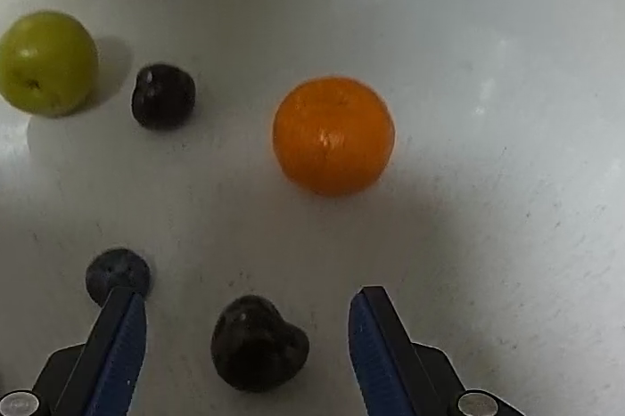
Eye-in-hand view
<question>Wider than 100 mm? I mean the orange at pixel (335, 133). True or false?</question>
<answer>false</answer>
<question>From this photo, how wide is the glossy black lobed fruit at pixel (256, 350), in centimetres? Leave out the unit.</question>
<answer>2.8</answer>
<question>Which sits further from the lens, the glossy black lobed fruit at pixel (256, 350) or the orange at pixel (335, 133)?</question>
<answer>orange</answer>
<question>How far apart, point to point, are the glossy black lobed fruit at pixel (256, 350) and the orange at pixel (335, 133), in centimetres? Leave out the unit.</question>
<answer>7.9</answer>
